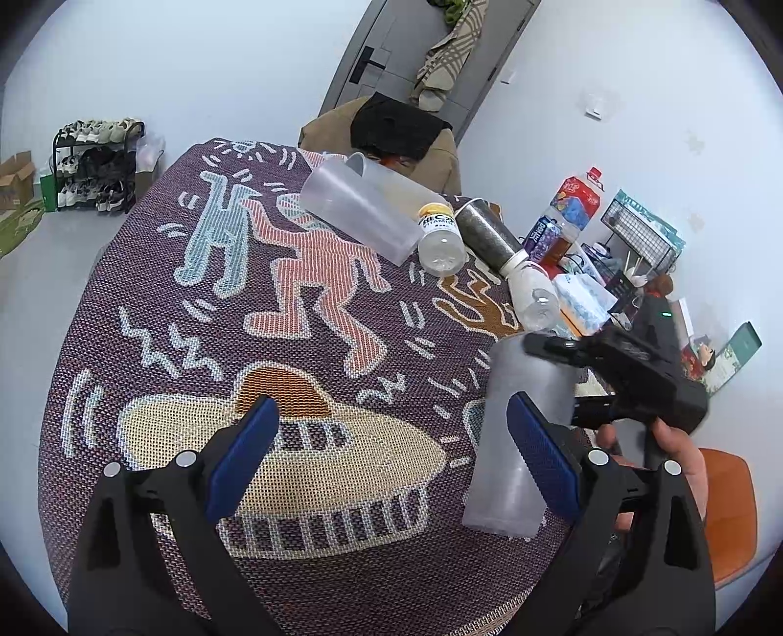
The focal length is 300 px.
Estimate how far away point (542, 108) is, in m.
1.12
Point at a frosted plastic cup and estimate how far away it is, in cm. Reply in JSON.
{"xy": [335, 193], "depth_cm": 34.8}
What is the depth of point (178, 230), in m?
0.25
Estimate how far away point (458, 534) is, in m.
0.17
